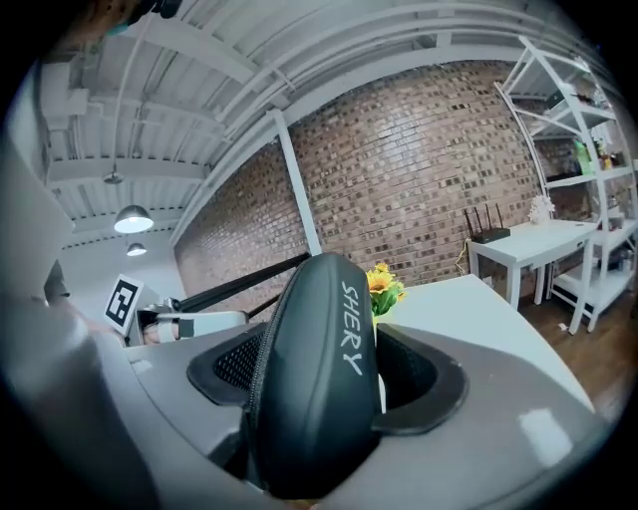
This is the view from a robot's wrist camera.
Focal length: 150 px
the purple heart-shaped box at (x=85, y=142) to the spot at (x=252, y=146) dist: can't see any purple heart-shaped box
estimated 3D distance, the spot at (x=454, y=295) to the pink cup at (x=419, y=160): can't see any pink cup
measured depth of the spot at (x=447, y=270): 3ft
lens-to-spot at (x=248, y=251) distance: 6ft
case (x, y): (x=316, y=374)
